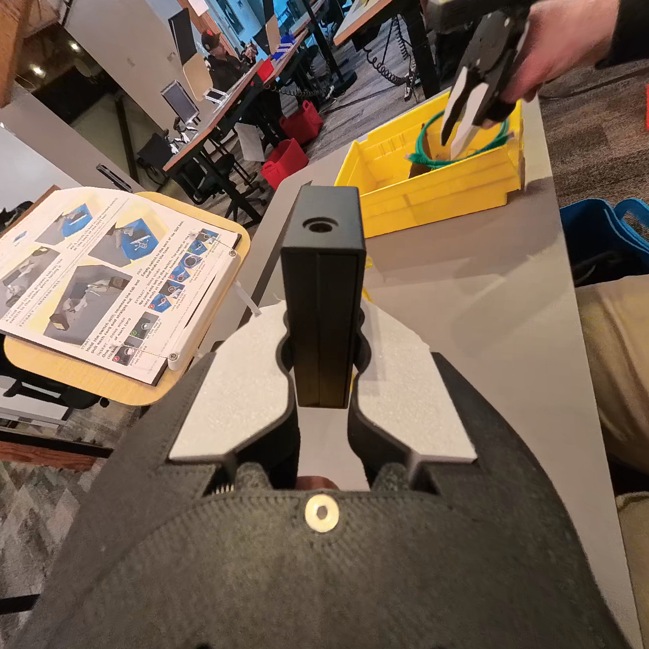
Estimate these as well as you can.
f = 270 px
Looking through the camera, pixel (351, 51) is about 4.20 m away.
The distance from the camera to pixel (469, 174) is 0.38 m.
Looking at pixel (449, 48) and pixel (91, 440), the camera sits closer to pixel (449, 48).
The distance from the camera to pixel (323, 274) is 0.08 m.
